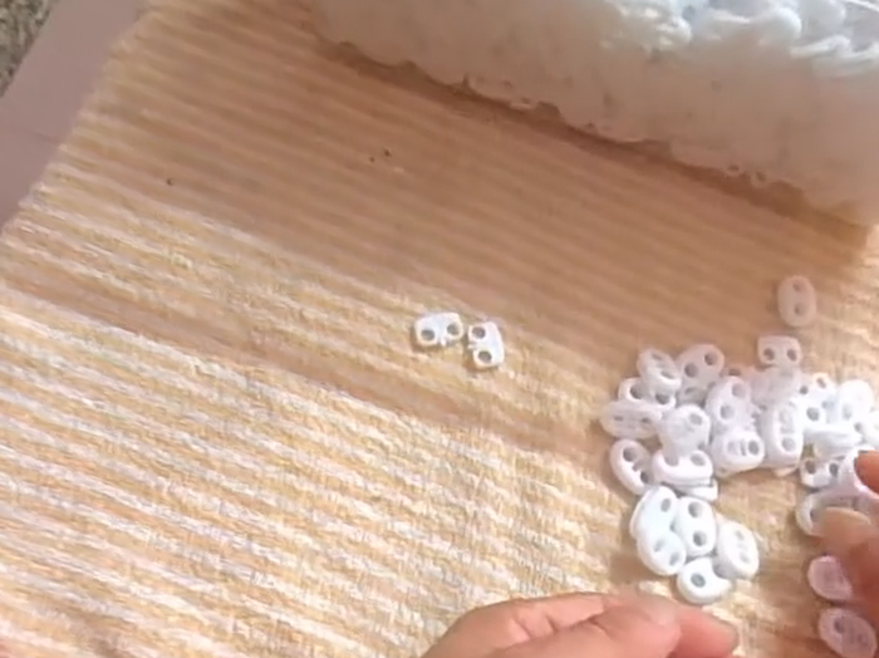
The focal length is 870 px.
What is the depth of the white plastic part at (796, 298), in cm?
36.1
